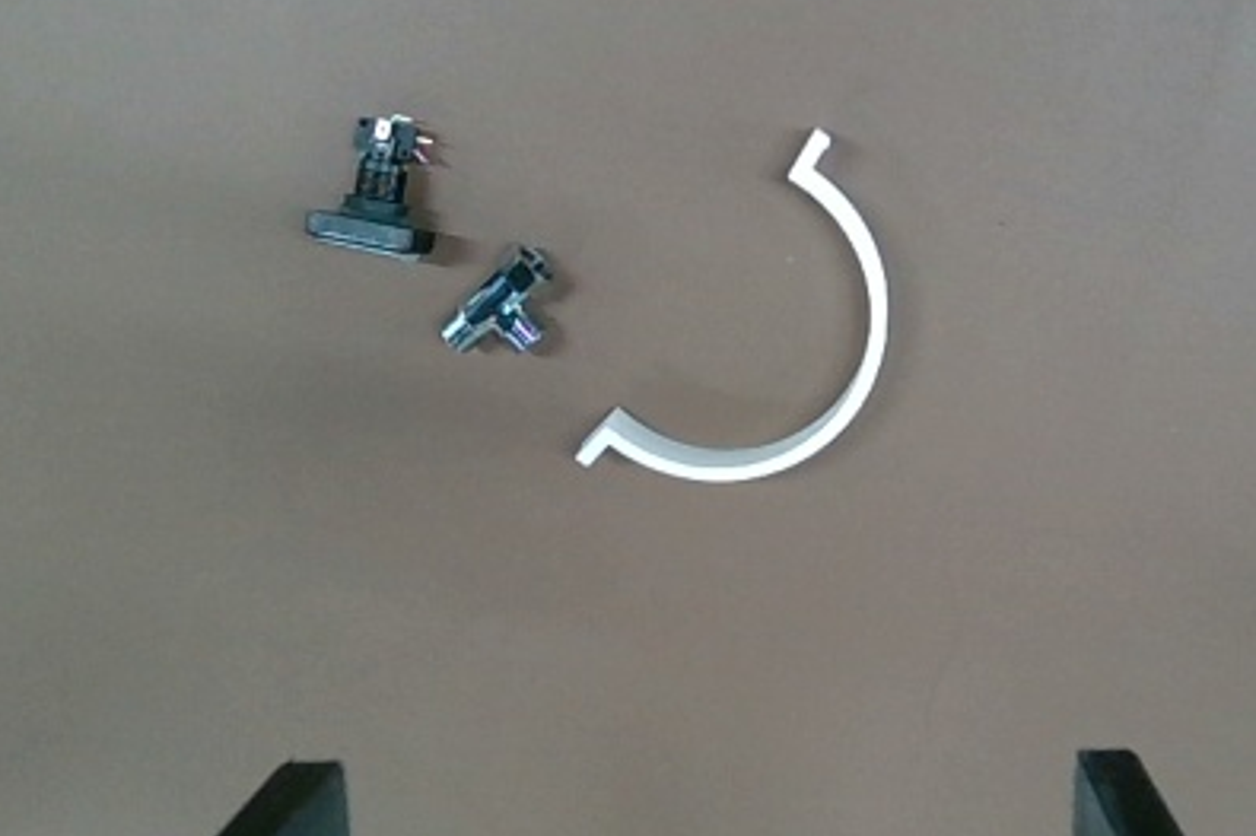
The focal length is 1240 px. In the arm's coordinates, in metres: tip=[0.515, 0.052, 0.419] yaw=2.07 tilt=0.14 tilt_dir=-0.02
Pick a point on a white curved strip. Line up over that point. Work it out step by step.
White curved strip: pixel (618, 433)
Where the gripper would land: (837, 259)
Error right in the image ≈ -0.105 m
Error up in the image ≈ -0.082 m
Image right, in the arm's axes = (cos(yaw), sin(yaw)) = (cos(2.07), sin(2.07)) = (-0.479, 0.878)
Image up, in the arm's axes = (-sin(yaw), cos(yaw)) = (-0.878, -0.479)
Move = error right · image right + error up · image up = -0.105 · (-0.479, 0.878) + (-0.082) · (-0.878, -0.479) = (0.122, -0.053) m
New position = tip + move = (0.515, 0.052) + (0.122, -0.053) = (0.637, -0.001) m
Distance to move = √(0.122² + (-0.053)²) = 0.133 m
Lined up already (within 0.02 m)? 0.133 ≥ 0.02, so no
